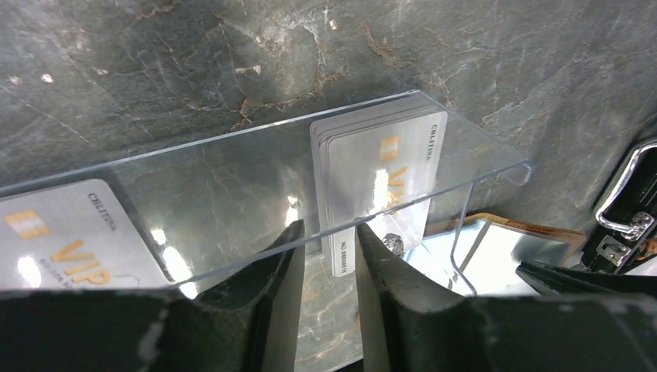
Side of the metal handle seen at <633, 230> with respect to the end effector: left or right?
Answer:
Right
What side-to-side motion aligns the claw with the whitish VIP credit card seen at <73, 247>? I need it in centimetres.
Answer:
10.1 centimetres to the left
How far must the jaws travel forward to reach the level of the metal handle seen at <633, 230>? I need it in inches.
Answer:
Roughly 3.4 inches
